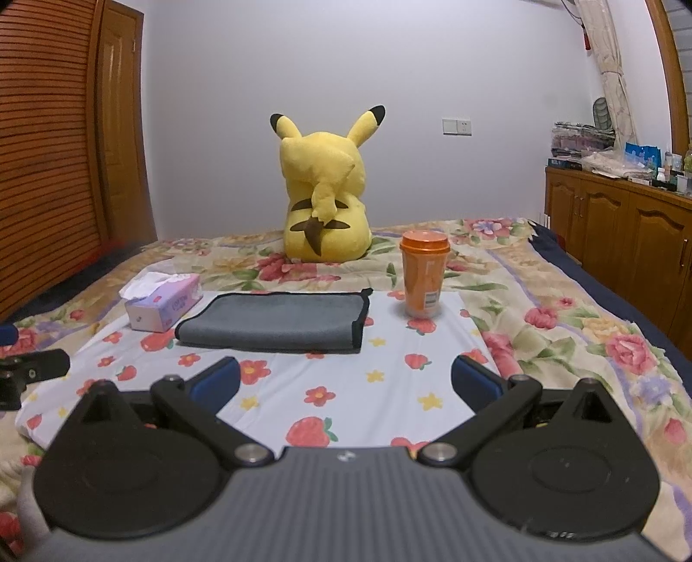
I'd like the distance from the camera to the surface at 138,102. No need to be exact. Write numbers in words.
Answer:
One hundred fifty-two centimetres.
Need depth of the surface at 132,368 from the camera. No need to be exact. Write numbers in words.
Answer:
Forty centimetres.
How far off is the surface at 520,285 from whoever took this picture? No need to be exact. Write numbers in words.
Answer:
Sixty-six centimetres.
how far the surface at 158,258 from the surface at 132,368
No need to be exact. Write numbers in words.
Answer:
Sixty-three centimetres.
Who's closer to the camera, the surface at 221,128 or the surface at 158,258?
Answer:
The surface at 158,258.
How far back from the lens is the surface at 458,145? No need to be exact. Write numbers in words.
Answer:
One hundred sixty-four centimetres.
